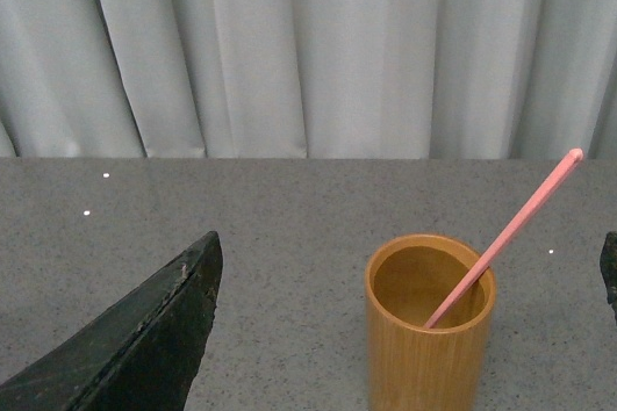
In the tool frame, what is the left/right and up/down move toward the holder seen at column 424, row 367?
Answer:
27 mm to the right, then 178 mm down
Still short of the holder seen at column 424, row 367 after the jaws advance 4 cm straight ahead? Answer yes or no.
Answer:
yes
